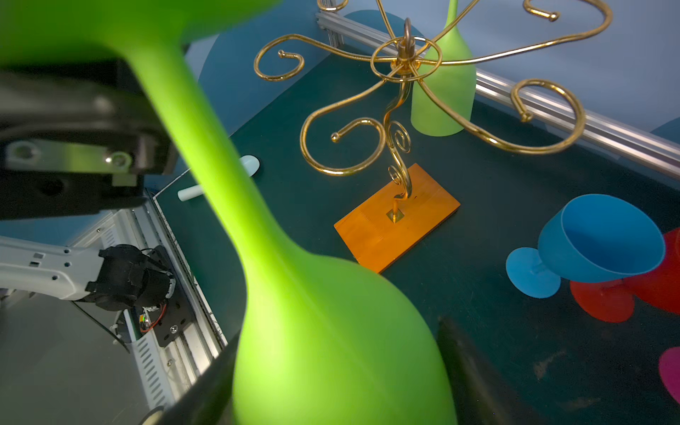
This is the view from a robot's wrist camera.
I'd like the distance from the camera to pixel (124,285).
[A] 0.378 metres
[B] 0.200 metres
A
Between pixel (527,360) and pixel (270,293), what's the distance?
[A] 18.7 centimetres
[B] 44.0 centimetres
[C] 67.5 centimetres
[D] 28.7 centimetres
B
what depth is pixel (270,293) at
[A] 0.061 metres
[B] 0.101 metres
A
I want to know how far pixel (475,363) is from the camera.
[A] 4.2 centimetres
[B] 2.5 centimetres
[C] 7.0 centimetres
C
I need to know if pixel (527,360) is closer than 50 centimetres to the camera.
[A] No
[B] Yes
B
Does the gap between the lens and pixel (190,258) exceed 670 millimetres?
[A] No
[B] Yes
A
